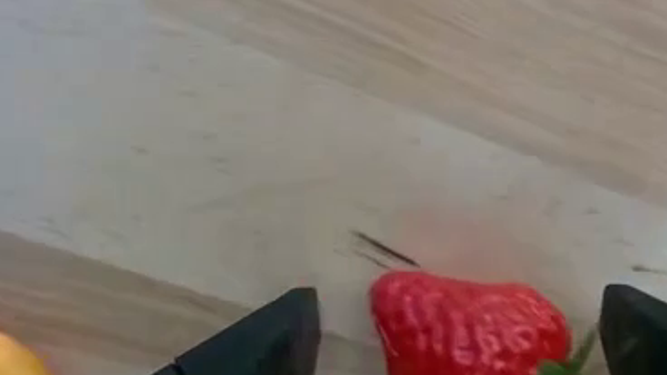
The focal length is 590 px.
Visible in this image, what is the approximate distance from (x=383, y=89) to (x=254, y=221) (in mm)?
33

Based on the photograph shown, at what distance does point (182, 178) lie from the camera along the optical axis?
0.355 ft

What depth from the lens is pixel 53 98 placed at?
0.106 metres

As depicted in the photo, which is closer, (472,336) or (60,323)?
(472,336)

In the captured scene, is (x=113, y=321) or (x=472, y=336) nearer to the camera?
(x=472, y=336)

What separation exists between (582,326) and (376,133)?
0.185ft

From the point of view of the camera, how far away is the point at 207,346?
0.081m

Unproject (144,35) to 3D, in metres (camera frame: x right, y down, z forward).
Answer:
(-0.031, -0.025, 0.104)

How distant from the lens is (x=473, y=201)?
0.108 meters

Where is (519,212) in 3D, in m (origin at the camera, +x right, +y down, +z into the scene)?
(0.035, 0.005, 0.108)

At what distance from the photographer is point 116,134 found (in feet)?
0.351

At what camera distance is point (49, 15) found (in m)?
0.104

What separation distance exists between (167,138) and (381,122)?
1.46 inches

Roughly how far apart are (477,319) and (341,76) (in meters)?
0.048

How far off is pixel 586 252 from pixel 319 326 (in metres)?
0.053

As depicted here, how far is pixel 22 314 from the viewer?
11.3 cm

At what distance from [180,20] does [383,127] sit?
0.038 meters

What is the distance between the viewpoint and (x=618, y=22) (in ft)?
0.333

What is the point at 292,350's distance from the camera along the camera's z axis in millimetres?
88

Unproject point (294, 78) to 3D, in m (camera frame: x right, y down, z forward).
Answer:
(-0.006, -0.019, 0.105)
